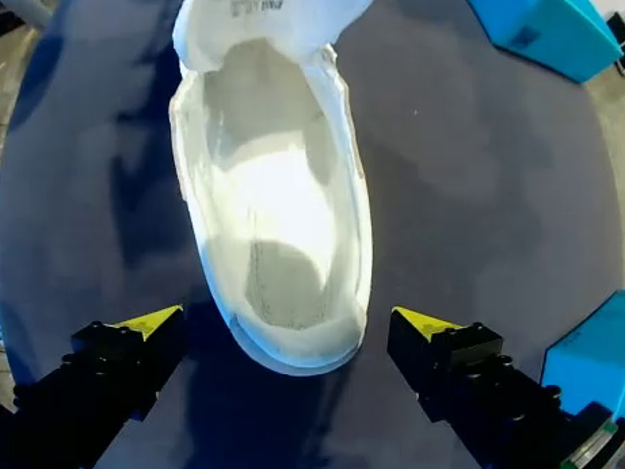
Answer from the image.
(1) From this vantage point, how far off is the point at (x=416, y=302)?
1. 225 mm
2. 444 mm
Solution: 1.
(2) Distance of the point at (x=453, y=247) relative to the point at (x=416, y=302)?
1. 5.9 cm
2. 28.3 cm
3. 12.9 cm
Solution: 1.
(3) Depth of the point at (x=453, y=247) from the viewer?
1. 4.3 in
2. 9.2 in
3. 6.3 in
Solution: 2.
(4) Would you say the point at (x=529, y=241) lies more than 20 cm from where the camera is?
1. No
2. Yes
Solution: 2.
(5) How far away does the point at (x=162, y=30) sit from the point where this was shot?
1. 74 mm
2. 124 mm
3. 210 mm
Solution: 3.
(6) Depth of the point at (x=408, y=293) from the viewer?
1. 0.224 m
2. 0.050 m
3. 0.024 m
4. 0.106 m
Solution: 1.
